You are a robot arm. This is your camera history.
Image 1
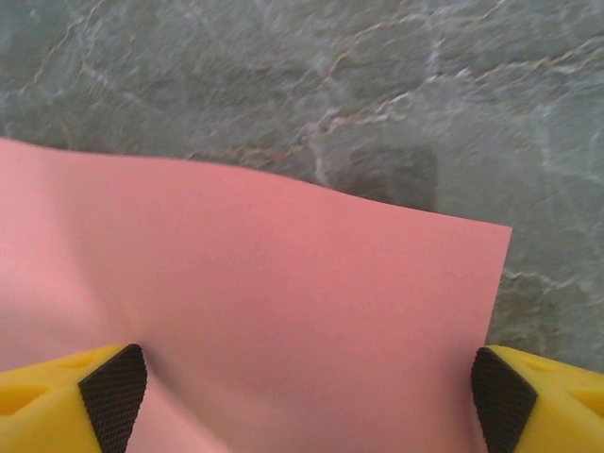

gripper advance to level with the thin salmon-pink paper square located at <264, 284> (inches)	0.6
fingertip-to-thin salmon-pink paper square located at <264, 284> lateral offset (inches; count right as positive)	-0.5
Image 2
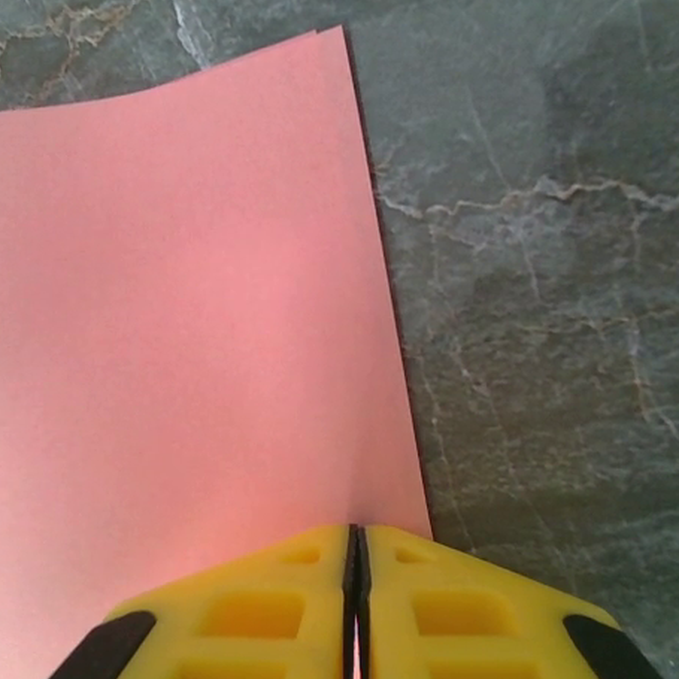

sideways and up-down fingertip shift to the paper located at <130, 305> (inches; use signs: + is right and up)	(-1.5, +1.4)
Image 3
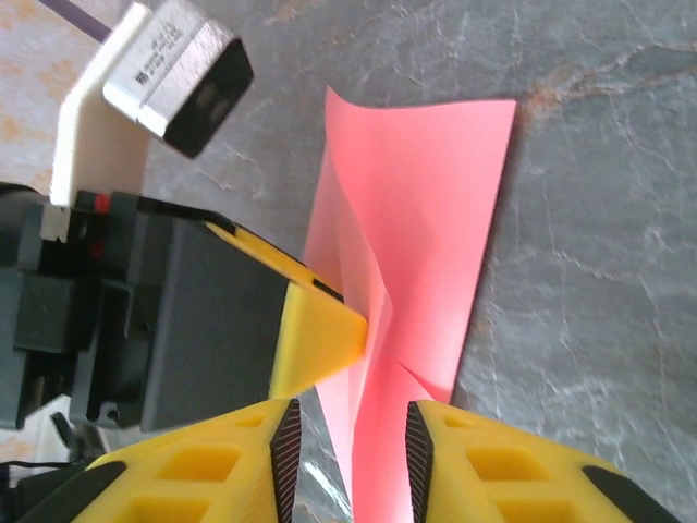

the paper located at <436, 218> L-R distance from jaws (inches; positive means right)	+1.2
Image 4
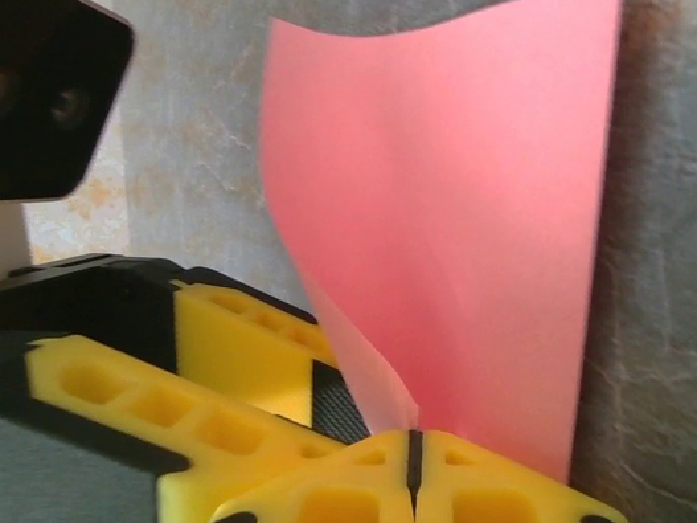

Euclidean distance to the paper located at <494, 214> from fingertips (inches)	1.8
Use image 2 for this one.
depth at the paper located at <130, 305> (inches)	3.8
